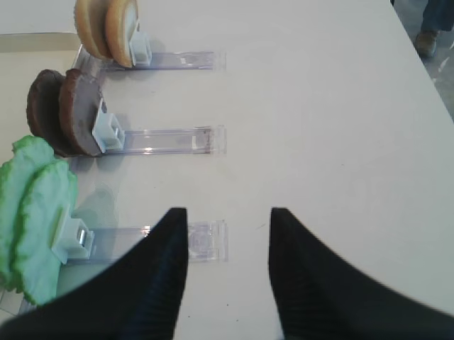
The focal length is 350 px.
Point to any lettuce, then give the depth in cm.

(35, 212), 25.2 centimeters

